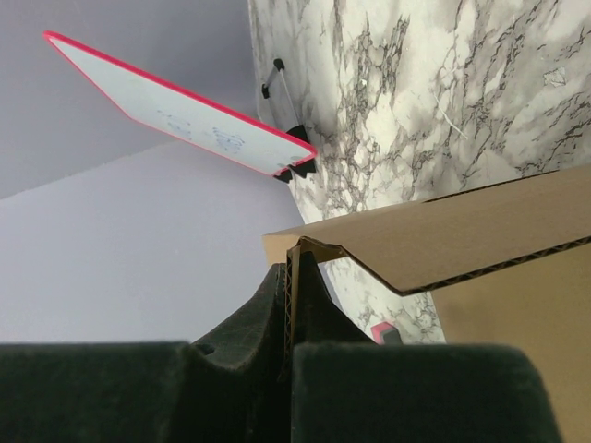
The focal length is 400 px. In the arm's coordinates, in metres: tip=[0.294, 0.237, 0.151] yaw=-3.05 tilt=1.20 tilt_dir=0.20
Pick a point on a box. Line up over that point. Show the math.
Box: at (578, 271)
Where the gripper would land: (588, 171)
Offset right in the image ≈ 0.029 m, after correcting for the viewing angle (in raw pixels, the point is left of the landing spot)
Offset up in the image ≈ -0.045 m
Image right, in the arm's axes = (cos(yaw), sin(yaw)) = (cos(-3.05), sin(-3.05)) = (-0.996, -0.091)
Image up, in the arm's axes = (-sin(yaw), cos(yaw)) = (0.091, -0.996)
Move = offset right · image right + offset up · image up = 0.029 · (-0.996, -0.091) + (-0.045) · (0.091, -0.996) = (-0.033, 0.042) m
Goal = tip + move = (0.294, 0.237) + (-0.033, 0.042) = (0.261, 0.279) m
Distance to move = √((-0.033)² + 0.042²) = 0.053 m
Lined up before moving (within 0.02 m)? 0.053 ≥ 0.02, so no
